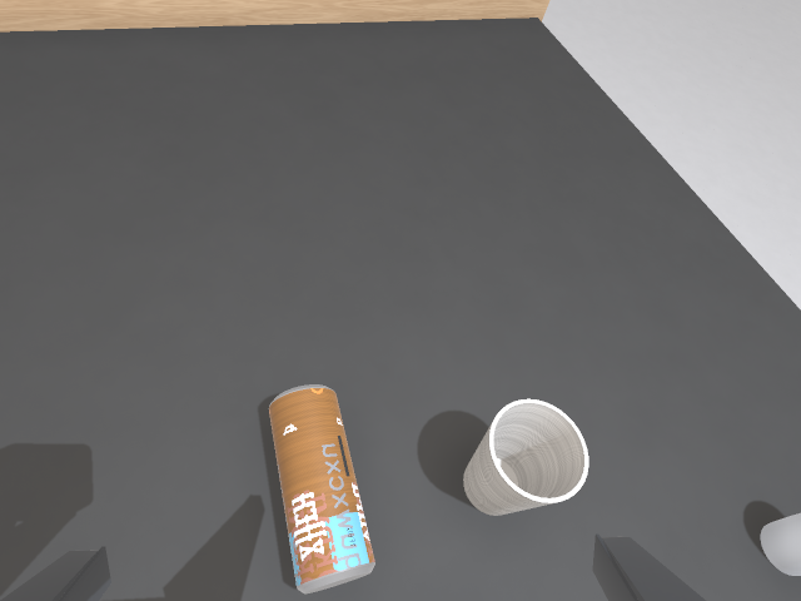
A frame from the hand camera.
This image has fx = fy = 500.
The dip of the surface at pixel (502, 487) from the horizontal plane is 85 deg.
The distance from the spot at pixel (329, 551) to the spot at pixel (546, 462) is 17.0 cm.
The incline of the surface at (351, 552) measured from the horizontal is 21 deg.
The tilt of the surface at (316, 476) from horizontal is 7 deg.
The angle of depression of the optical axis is 55 deg.
